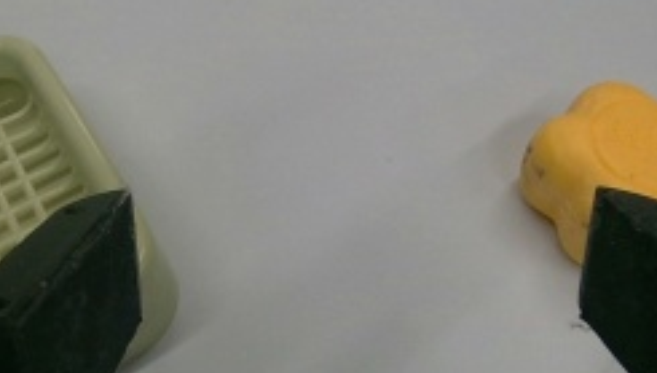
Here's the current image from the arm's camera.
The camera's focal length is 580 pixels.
From where the picture was taken, the point at <122, 20> is about 25 centimeters away.
The point at <54, 52> appears at a camera distance of 24 centimeters.
The distance between the camera and the point at <379, 57> comes out to 25 centimeters.
From the camera, the point at <414, 368> is more distant than the point at <54, 355> by 10 centimeters.
